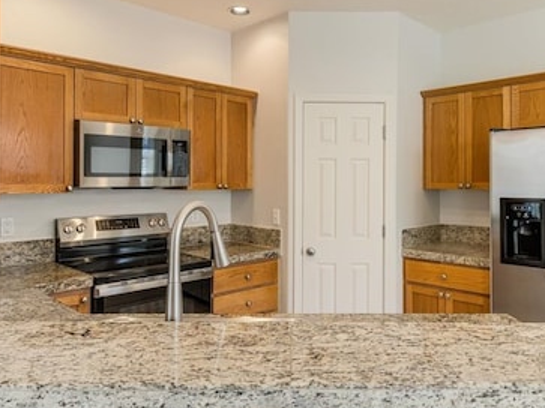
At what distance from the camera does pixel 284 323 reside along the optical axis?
94cm

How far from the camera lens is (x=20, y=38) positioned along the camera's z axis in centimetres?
291

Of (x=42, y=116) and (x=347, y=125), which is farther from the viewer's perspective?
(x=347, y=125)

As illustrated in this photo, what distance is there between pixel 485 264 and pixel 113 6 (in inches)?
126

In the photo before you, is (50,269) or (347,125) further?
(347,125)

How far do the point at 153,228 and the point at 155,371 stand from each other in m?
2.86

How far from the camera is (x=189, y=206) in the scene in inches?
51.2

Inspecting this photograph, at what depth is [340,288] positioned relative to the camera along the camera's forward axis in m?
3.48

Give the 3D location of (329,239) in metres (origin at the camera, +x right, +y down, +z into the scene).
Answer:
(0.44, 0.26, 3.50)

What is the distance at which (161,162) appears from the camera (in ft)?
10.5

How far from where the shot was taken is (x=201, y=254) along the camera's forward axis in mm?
3385

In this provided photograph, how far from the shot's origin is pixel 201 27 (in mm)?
3796

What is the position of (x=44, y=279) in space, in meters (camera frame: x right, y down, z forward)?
(-1.21, 0.40, 2.51)

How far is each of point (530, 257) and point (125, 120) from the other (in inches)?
108

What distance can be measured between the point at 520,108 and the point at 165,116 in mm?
2509

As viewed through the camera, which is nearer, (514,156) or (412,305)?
(514,156)

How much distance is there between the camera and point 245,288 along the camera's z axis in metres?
3.37

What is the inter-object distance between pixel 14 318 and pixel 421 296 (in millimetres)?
2614

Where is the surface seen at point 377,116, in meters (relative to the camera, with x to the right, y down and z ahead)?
(0.81, -0.67, 3.43)

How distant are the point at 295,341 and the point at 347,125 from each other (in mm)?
2836

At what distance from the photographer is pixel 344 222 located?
3493 millimetres
